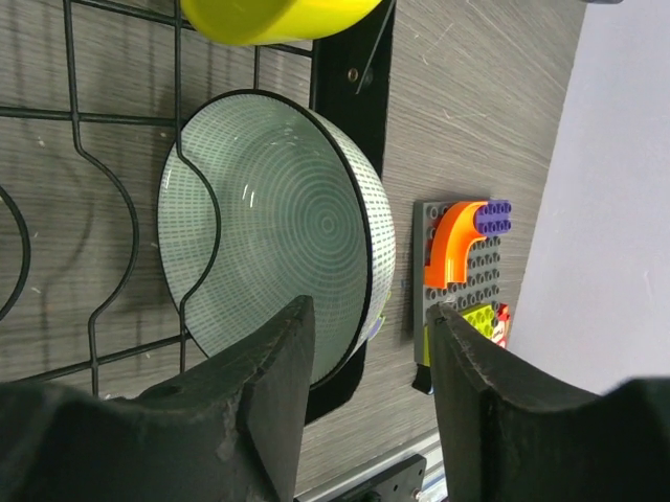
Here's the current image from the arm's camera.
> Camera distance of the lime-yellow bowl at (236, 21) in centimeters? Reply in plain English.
It's 14.9cm away.
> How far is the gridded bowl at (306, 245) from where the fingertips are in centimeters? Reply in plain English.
Distance is 5.8cm.
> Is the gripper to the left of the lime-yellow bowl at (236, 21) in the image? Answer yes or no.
No.
